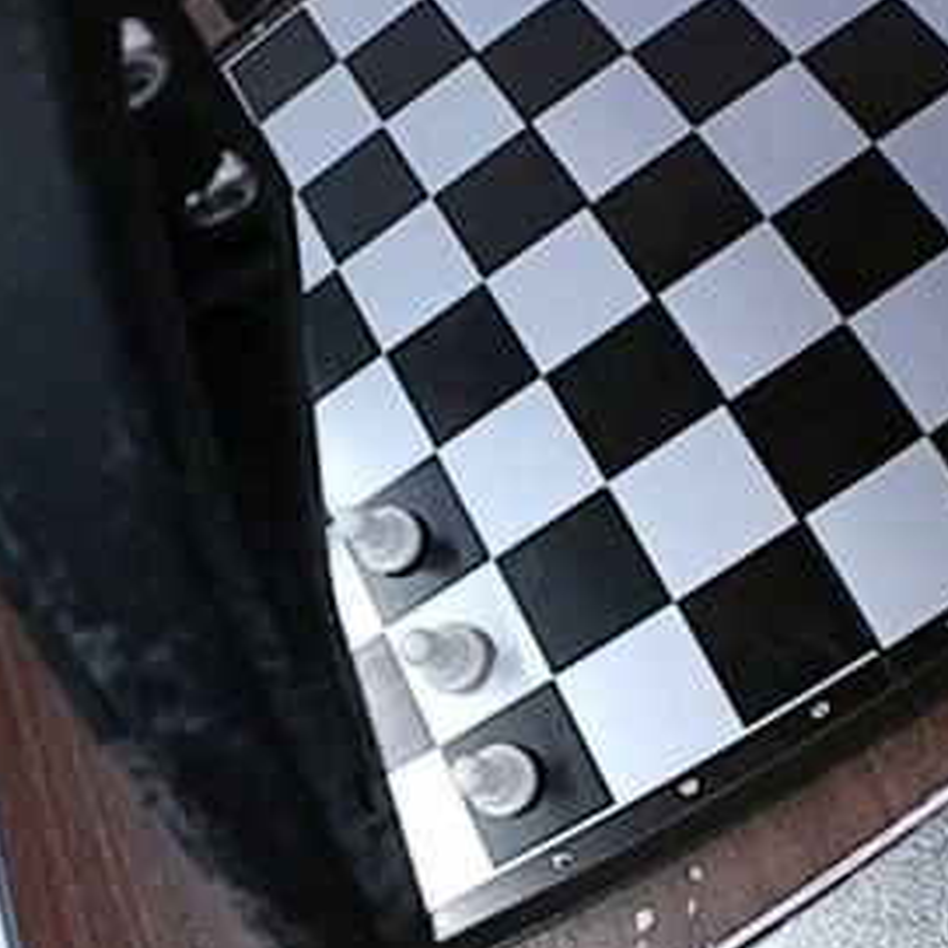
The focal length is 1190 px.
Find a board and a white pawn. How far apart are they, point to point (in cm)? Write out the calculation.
Board: at (799, 288), depth ≈ 24.3 cm
White pawn: at (449, 655), depth ≈ 26.0 cm
Gap in the image plane ≈ 11.2 cm
Depth gap = 26.0 − 24.3 = 1.7 cm
Distance = √(gap in the image plane² + depth gap²) = √(11.2² + 1.7²) = 11.3 cm
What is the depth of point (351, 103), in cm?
32.3
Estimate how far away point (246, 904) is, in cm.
6.3
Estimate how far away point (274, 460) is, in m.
0.09
